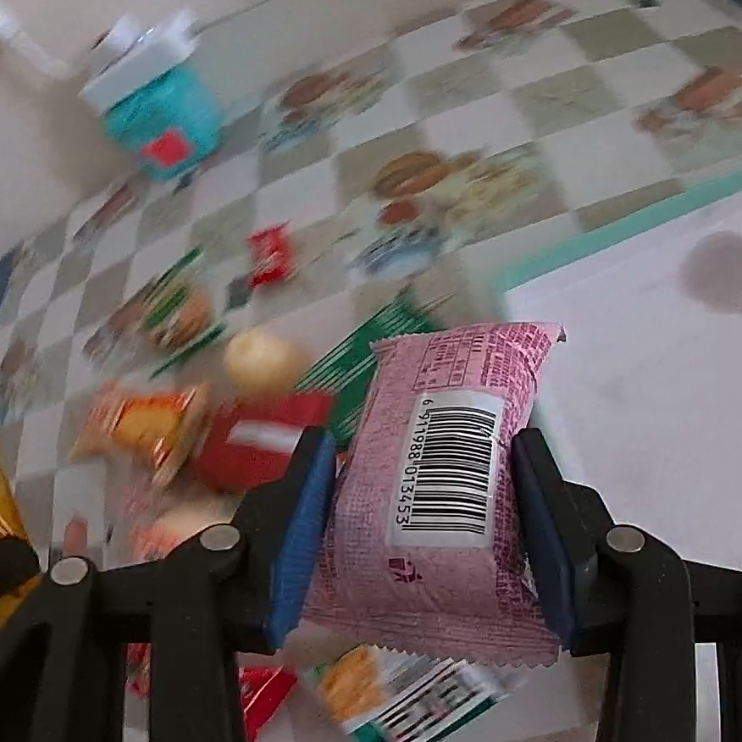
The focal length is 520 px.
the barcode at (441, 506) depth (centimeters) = 10
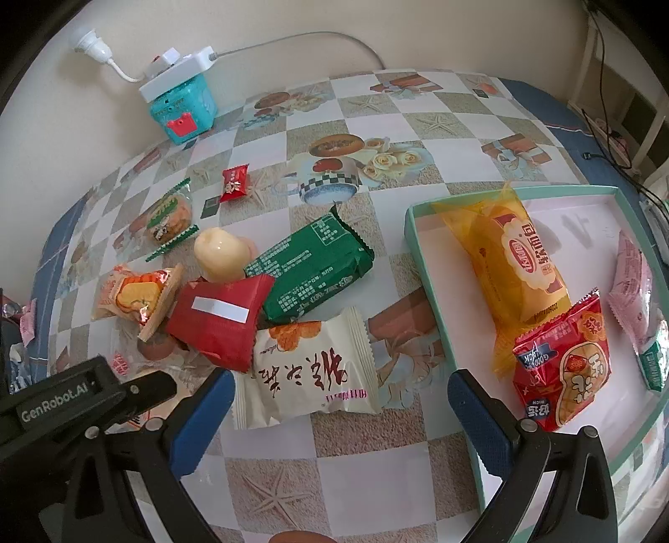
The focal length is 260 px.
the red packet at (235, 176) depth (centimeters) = 20
